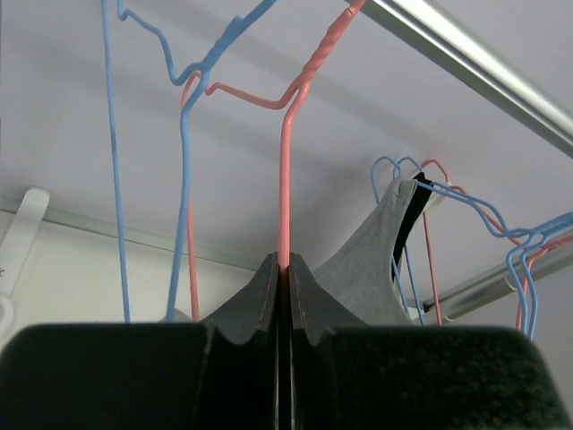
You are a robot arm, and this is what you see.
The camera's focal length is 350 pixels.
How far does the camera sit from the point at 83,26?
Around 33cm
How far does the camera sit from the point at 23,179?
Around 48cm
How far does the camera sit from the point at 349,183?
Around 53cm
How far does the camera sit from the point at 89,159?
Around 46cm
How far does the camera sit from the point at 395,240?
Around 40cm
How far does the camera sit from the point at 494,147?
Around 49cm
